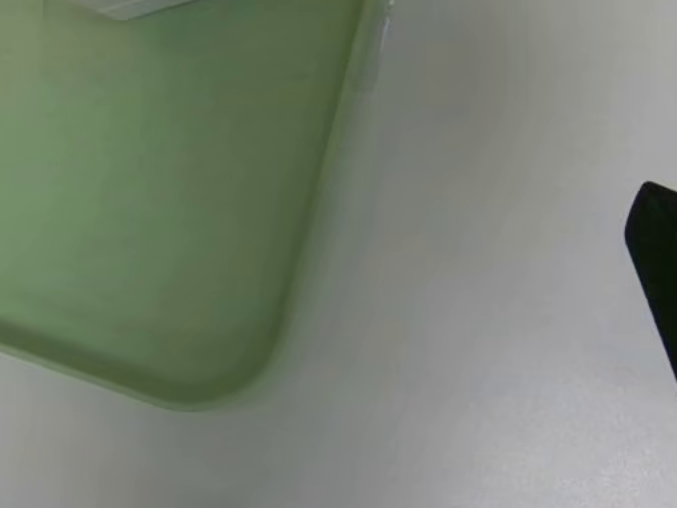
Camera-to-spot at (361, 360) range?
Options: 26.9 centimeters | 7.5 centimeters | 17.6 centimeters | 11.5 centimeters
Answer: 26.9 centimeters
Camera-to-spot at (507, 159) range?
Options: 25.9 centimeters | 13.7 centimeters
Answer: 25.9 centimeters
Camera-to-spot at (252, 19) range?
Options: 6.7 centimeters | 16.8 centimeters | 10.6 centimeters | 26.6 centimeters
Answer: 26.6 centimeters
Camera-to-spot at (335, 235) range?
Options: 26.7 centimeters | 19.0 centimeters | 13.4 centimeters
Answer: 26.7 centimeters
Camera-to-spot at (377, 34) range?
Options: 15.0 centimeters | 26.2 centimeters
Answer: 26.2 centimeters
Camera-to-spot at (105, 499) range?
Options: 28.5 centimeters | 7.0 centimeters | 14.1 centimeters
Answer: 28.5 centimeters
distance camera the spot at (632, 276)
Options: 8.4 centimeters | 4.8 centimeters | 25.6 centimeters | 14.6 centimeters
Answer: 25.6 centimeters
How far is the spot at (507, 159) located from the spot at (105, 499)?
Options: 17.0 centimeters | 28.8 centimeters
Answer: 17.0 centimeters
